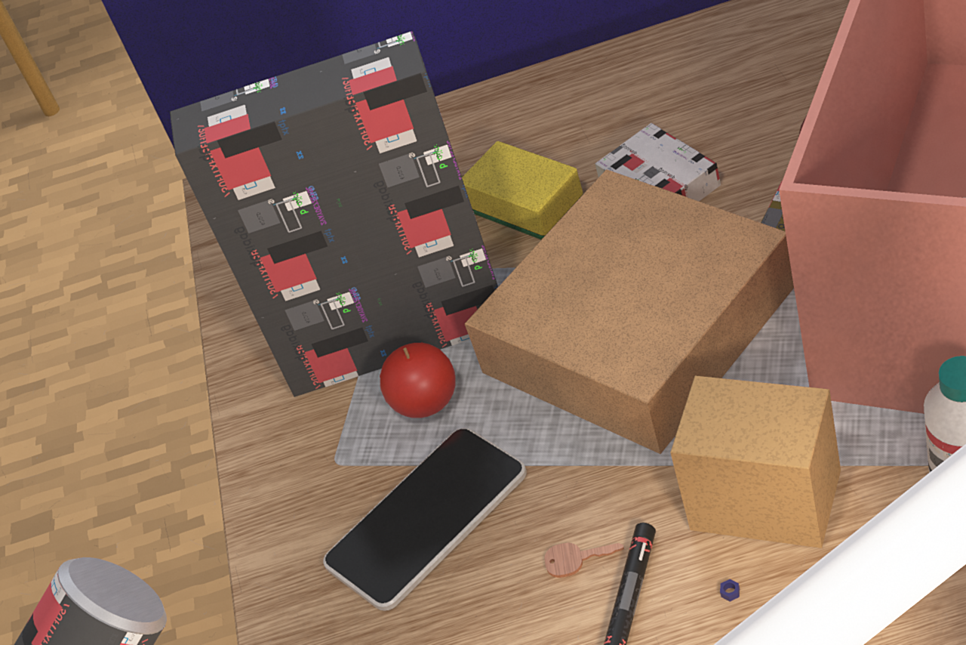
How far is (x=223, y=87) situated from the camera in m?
1.700

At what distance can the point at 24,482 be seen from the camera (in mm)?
2290

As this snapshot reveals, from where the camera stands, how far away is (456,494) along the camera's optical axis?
1306mm

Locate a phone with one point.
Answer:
(424, 518)

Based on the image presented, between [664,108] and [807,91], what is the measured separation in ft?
0.429

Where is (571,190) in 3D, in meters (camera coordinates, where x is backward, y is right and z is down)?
(-1.488, 0.078, -0.115)

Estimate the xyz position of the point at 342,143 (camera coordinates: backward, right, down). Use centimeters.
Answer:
(-125.7, -10.4, -13.2)

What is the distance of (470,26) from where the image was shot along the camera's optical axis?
67.33 inches

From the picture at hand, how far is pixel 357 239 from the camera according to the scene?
1.323 metres

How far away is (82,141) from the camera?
2786mm

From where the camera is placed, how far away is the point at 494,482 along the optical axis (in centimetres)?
130.4

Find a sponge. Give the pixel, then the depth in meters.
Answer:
(521,189), 1.481 meters

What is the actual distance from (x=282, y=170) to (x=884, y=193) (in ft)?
1.439

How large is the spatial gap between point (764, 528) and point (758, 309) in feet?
0.674

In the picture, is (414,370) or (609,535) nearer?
(609,535)

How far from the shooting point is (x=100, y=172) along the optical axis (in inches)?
106.99

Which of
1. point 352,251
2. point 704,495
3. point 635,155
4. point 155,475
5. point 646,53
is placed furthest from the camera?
point 155,475

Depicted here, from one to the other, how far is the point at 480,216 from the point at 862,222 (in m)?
0.467

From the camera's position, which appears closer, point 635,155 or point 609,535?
point 609,535
